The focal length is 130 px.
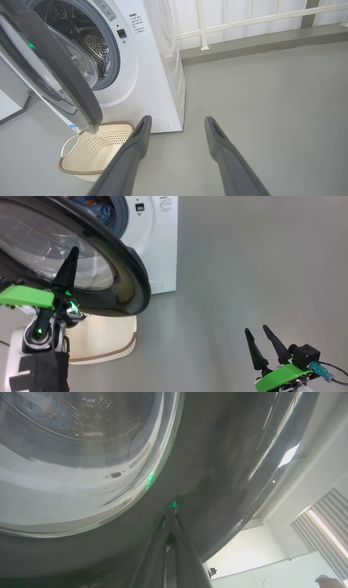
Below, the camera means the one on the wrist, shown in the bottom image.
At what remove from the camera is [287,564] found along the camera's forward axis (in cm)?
125.7

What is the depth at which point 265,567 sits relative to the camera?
49.41 inches
